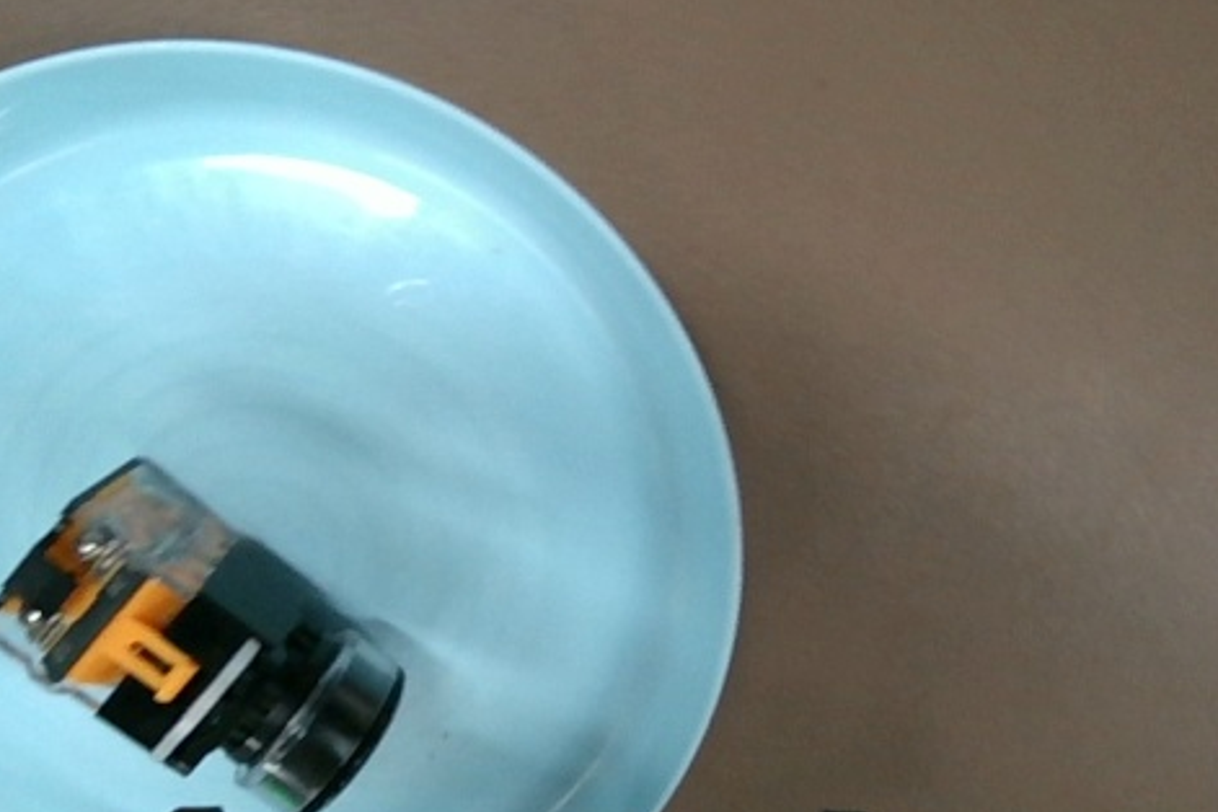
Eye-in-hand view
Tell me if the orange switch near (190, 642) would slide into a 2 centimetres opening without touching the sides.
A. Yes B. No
B.
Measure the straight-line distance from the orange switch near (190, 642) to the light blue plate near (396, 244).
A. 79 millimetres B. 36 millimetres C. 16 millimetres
A.
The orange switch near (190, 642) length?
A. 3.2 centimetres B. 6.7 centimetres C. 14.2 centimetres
B.
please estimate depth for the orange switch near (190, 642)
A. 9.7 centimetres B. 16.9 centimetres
B.
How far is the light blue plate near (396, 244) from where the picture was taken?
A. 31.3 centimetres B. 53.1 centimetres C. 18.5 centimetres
C.
